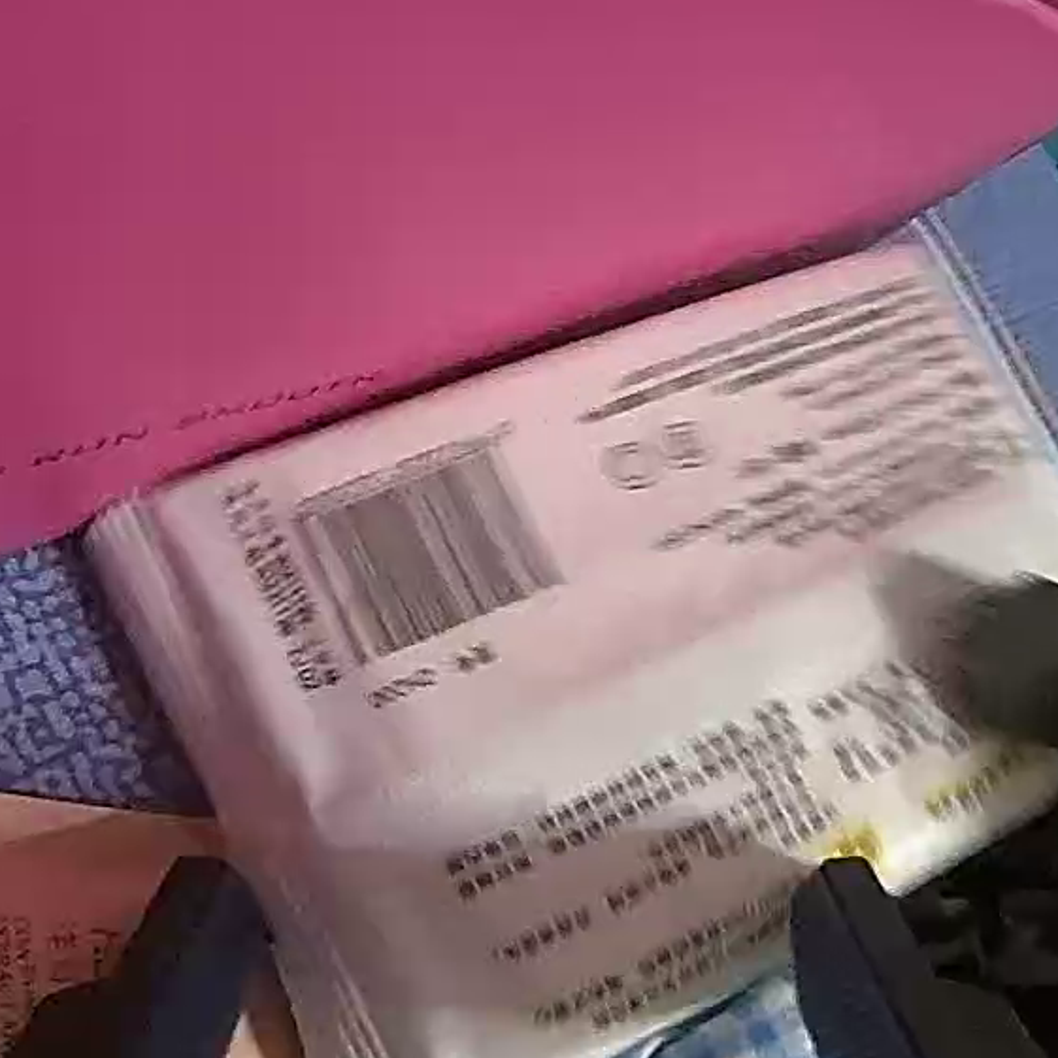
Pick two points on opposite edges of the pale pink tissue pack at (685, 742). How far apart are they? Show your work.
Actual size ≈ 7.9 cm
Opposite edges: (532, 358), (774, 966)
Size in the image = sqrt((774 - 532)^2 + (966 - 358)^2) = 654 px
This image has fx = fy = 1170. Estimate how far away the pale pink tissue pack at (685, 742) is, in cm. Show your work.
Depth = focal length * actual size / size in the image = 1170 * 7.9 / 654 = 14.1 cm
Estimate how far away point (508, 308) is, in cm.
13.1
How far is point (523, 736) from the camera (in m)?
0.124
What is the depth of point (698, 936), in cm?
11.9
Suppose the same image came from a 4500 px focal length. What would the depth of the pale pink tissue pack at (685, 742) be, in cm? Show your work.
Depth = focal length * actual size / size in the image = 4500 * 7.9 / 654 = 54.4 cm
